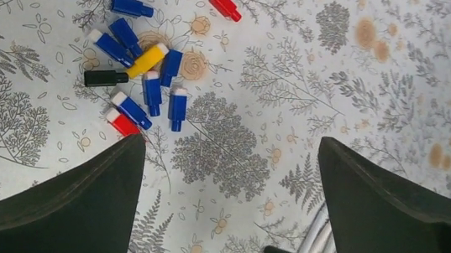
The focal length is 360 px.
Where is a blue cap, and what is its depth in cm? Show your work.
Location: (120, 28)
Opposite edges: (116, 22), (139, 56)
Size in the image = sqrt((139 - 116)^2 + (56 - 22)^2) = 41 px
Real size: about 3.3 cm
Distance = focal length * real size / size in the image = 360 * 3.3 / 41 = 29.0 cm
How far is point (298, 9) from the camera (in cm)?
40.7
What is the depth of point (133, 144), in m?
0.134
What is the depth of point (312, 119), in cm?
43.2
